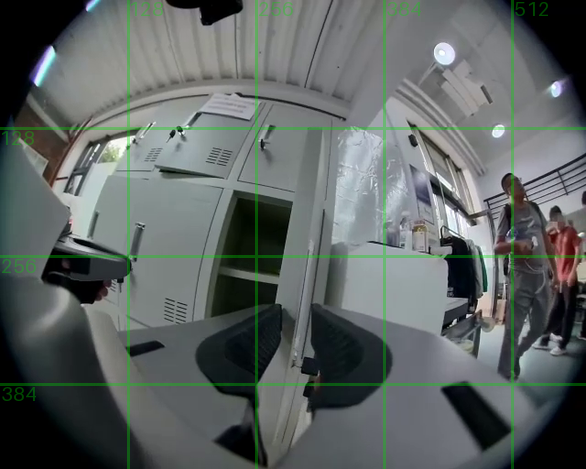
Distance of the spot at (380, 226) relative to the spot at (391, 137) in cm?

In the real scene, the spot at (391, 137) and the spot at (380, 226) are separated by 175.9 cm, point to point.

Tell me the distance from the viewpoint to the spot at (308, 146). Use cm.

The estimated depth of the spot at (308, 146) from the camera is 13.9 cm.

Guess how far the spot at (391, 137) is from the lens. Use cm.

Measured from the camera, the spot at (391, 137) is 136.9 cm away.

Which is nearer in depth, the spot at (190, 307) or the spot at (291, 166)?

Between the spot at (190, 307) and the spot at (291, 166), the one that comes first in depth is the spot at (190, 307).

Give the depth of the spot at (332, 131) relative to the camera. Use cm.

From where the picture was taken, the spot at (332, 131) is about 48.1 cm away.

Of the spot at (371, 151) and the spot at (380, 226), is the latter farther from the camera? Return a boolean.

False

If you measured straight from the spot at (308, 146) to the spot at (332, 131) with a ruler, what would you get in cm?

The Euclidean distance from the spot at (308, 146) to the spot at (332, 131) measures 49.4 cm.

